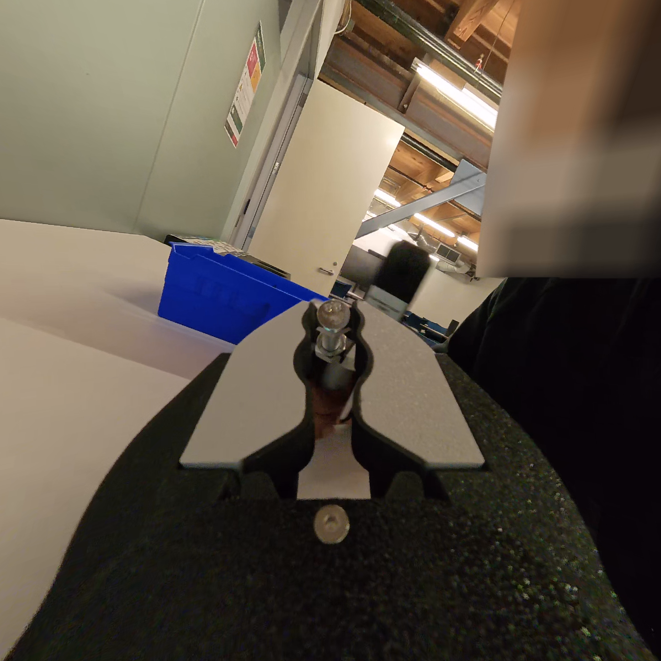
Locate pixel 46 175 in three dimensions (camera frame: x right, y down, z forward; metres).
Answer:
(-0.534, -0.292, 0.546)

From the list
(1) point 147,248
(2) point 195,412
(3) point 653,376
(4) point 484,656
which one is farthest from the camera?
(1) point 147,248

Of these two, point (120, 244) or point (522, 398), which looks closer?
point (522, 398)

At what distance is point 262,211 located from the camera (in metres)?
2.87

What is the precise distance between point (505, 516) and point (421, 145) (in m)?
4.38

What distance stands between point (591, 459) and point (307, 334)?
0.889 feet

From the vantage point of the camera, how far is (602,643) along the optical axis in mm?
39

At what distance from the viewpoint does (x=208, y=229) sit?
5.381 feet

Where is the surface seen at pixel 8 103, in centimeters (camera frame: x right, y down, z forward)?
(-48.6, -34.3, 43.7)

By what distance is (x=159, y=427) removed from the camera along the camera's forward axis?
0.07m

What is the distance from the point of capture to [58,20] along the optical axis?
0.46 metres

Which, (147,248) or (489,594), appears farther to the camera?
(147,248)

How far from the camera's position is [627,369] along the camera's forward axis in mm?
228

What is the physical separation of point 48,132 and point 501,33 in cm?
371.5

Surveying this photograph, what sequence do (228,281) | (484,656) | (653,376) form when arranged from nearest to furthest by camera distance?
(484,656) → (653,376) → (228,281)

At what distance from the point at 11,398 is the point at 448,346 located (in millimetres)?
471

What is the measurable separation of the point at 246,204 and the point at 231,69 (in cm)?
177.4

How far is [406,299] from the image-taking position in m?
0.27

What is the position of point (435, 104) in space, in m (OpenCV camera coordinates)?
(1.147, -2.466, 3.100)

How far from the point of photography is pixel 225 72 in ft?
3.48

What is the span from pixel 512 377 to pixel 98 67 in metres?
0.89

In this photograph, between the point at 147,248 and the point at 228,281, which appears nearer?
the point at 228,281

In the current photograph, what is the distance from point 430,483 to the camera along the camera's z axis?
62mm
